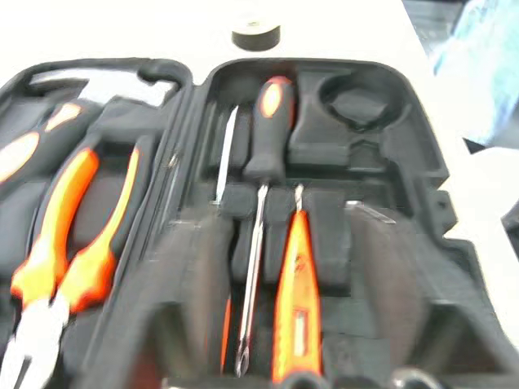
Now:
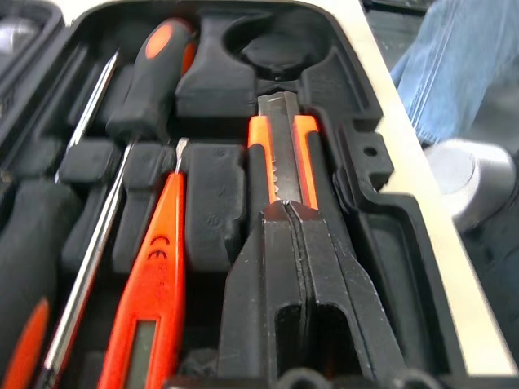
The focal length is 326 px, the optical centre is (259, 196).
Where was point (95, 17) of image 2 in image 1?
[218, 75]
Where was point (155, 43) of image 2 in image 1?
[269, 103]
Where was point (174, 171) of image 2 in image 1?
[297, 209]
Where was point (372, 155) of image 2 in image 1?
[442, 208]
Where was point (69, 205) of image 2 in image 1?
[231, 232]
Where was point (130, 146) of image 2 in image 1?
[264, 189]
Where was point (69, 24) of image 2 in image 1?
[200, 82]
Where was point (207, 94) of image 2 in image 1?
[314, 147]
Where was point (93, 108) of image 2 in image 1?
[228, 154]
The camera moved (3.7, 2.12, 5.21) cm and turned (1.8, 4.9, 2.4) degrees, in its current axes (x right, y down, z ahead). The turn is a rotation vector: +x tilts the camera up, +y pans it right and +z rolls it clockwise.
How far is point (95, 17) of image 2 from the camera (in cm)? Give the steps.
In image 1: (218, 75)
Lens distortion: small
Corrected for the turn = (218, 75) rotated by (-1.8, -4.9, -2.4) degrees = (185, 87)
Disparity in x = 185 - 95 = 90 px
Pixels from centre = 185 - 259 = -74 px
Depth = (focal length * move right - pixels from centre * move ahead) / disparity = (326 * 3.7 - (-74) * 5.21) / 90 = (1206.2 - (-385.54)) / 90 = 1591.74 / 90 = 17.7 cm
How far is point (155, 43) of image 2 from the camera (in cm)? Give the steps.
In image 1: (269, 103)
Lens distortion: small
Corrected for the turn = (269, 103) rotated by (-1.8, -4.9, -2.4) degrees = (237, 114)
Disparity in x = 237 - 155 = 82 px
Pixels from centre = 237 - 259 = -22 px
Depth = (focal length * move right - pixels from centre * move ahead) / disparity = (326 * 3.7 - (-22) * 5.21) / 82 = (1206.2 - (-114.62)) / 82 = 1320.82 / 82 = 16.1 cm
